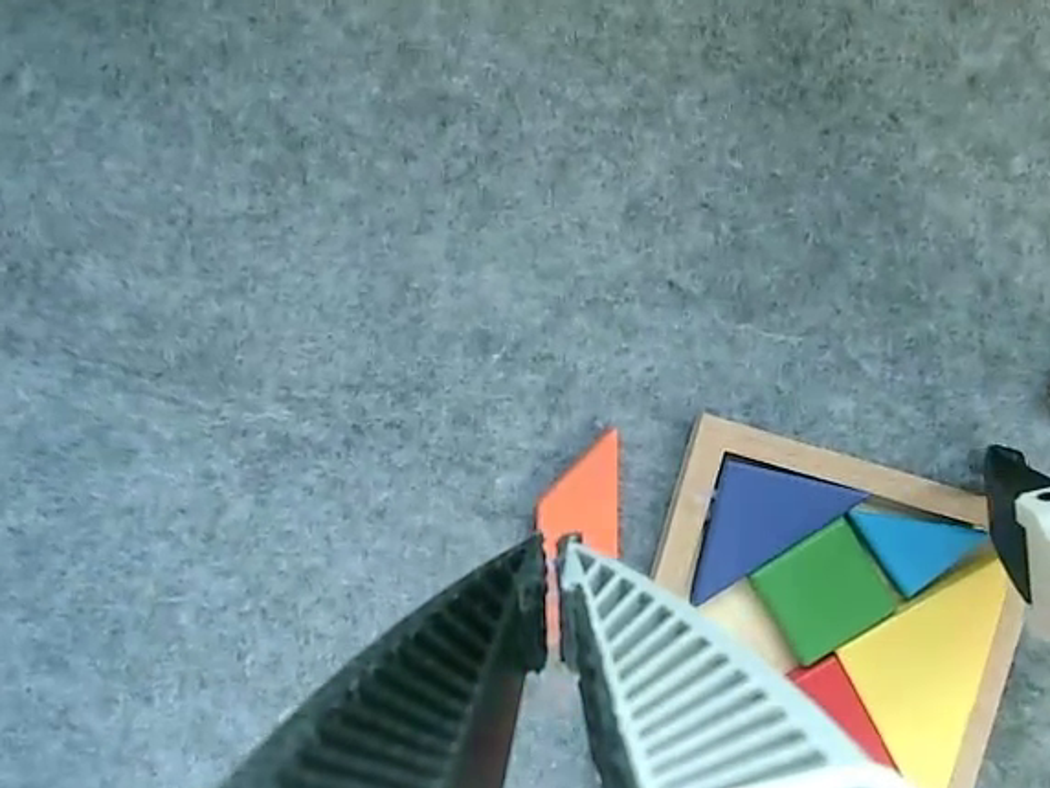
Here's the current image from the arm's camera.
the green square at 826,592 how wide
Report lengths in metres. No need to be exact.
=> 0.04 m
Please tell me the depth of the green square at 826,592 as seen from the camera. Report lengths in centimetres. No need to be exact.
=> 26 cm
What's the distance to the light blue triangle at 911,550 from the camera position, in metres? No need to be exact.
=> 0.27 m
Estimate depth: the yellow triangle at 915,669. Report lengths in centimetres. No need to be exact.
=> 27 cm
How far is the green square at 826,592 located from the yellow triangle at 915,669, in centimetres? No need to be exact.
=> 4 cm
